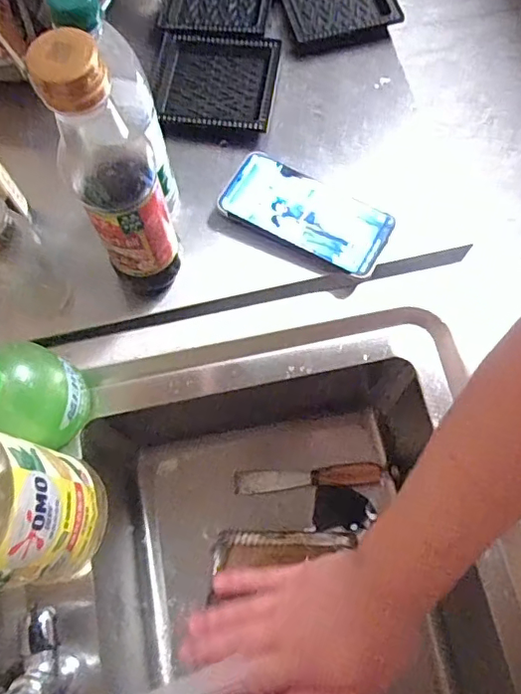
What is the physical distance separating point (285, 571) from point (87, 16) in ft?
1.37

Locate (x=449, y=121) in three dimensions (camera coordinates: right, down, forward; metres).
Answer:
(0.617, -0.734, 1.808)

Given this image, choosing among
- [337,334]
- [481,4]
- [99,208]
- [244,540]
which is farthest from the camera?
[481,4]

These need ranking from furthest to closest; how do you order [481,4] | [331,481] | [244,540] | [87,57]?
[481,4] → [331,481] → [244,540] → [87,57]

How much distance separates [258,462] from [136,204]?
0.40 meters

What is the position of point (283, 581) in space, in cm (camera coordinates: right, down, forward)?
(1.8, 17.9, 42.5)

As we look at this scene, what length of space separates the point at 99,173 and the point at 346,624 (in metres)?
0.35

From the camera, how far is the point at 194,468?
0.70m

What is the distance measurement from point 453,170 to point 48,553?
1699mm

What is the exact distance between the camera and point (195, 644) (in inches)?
16.85

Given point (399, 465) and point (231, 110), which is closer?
point (231, 110)

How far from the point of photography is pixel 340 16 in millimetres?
668

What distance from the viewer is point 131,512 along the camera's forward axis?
67.3 cm

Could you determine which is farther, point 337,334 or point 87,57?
point 337,334

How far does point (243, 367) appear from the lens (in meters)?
0.53

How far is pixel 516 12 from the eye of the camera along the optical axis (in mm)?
1915

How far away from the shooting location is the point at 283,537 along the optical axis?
479mm

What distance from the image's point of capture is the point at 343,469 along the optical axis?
0.69m

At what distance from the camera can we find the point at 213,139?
0.61 metres

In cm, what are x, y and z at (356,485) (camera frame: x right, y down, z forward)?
(11.8, 17.0, 68.1)

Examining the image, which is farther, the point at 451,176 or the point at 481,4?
the point at 481,4

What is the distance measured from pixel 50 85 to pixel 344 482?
534 millimetres

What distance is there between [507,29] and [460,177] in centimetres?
64.4
